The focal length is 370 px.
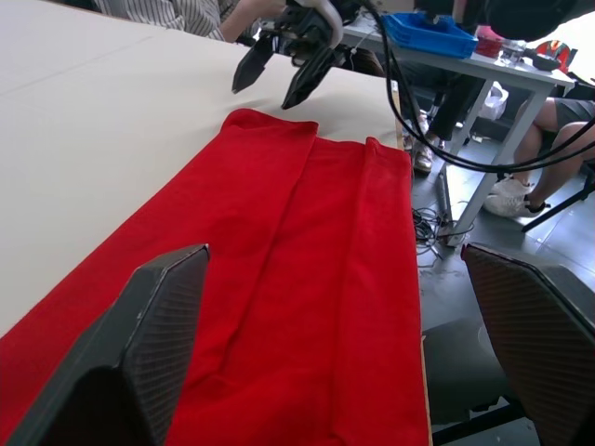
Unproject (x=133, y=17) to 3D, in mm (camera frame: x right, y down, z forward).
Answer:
(-384, -483, 849)

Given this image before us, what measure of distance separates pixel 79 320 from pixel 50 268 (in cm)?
4.4

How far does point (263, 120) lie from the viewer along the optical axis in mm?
381

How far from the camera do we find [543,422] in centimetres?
6.8

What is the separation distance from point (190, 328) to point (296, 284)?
0.13 metres

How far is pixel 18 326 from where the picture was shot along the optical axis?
0.17m

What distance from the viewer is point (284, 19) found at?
0.37 meters

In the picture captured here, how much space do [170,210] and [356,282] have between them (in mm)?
133

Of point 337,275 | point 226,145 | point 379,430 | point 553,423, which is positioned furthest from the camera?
point 226,145

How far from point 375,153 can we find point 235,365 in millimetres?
258

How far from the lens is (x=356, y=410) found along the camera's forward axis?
6.38 inches

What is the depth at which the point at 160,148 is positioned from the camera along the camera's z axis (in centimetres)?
31.8

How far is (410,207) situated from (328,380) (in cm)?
17.5

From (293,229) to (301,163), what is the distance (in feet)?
0.30

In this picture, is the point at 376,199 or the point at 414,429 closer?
the point at 414,429

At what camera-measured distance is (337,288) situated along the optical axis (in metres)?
0.22

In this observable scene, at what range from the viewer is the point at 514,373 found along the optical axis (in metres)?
0.08

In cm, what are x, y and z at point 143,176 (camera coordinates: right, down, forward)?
(-11.9, -3.6, 28.2)

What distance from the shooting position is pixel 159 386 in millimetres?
64

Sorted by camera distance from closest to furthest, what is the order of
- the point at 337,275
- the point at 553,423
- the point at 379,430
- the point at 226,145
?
1. the point at 553,423
2. the point at 379,430
3. the point at 337,275
4. the point at 226,145

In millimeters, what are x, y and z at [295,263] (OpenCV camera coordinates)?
(-1, 25, 227)

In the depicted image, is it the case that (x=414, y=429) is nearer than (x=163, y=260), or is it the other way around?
(x=163, y=260)

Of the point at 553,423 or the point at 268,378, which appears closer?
the point at 553,423
